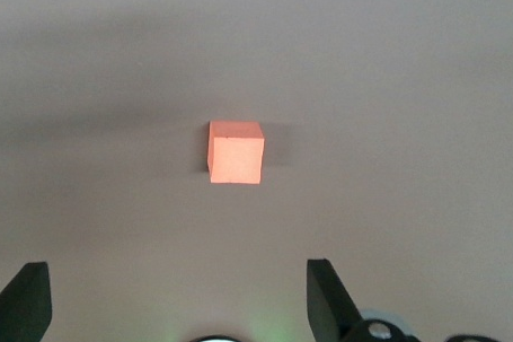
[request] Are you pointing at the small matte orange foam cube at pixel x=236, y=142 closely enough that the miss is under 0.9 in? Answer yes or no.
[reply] no
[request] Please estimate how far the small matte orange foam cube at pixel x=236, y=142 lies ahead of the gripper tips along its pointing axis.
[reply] 13.8 in
